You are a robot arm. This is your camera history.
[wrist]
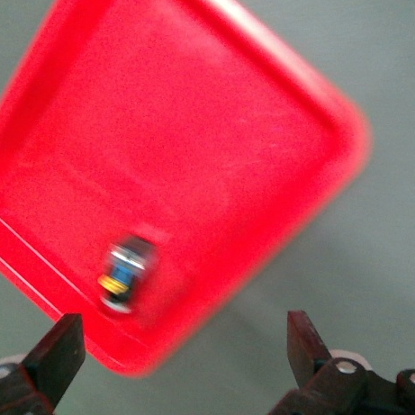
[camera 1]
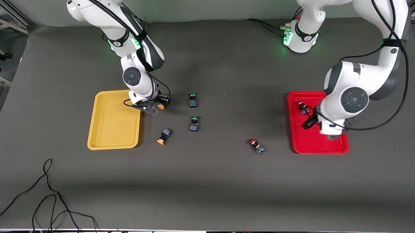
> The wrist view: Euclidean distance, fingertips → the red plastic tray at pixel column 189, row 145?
18.2 cm
